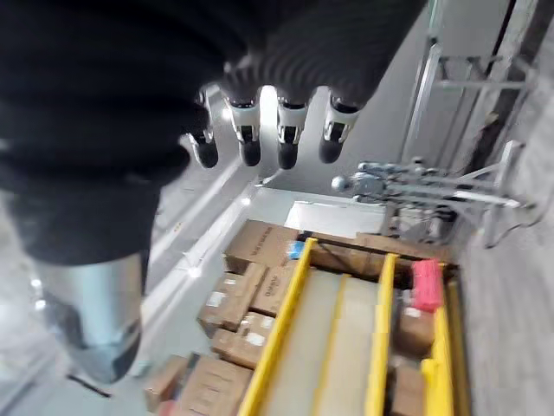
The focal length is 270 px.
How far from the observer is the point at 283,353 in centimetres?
131.2

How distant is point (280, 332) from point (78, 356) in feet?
4.213

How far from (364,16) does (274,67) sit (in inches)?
1.11

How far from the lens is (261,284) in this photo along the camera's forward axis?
171.0 centimetres

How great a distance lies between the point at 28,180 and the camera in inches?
2.66

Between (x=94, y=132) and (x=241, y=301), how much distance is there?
1.662 metres

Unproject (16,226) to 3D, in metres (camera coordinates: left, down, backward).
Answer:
(0.066, 0.001, -0.072)

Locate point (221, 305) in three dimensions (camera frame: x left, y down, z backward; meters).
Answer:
(0.262, 0.506, -1.658)

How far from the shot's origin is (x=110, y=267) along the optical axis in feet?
0.302

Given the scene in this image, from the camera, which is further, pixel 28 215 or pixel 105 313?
pixel 105 313

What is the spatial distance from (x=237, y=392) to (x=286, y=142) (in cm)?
139.0

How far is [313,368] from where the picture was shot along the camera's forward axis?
1.230m

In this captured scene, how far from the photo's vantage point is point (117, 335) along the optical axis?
115mm

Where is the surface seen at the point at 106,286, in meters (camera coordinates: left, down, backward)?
(0.055, 0.023, -0.097)

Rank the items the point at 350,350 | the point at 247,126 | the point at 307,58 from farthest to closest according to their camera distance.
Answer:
the point at 350,350, the point at 247,126, the point at 307,58

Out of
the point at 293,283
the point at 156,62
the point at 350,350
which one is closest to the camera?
the point at 156,62

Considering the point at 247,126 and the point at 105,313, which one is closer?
the point at 105,313

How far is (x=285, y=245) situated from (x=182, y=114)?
6.072ft

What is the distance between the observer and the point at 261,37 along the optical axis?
65mm

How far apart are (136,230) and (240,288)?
168.1 cm

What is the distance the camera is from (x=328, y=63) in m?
0.078

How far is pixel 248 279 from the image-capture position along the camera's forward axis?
1.744m

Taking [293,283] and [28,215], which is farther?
[293,283]
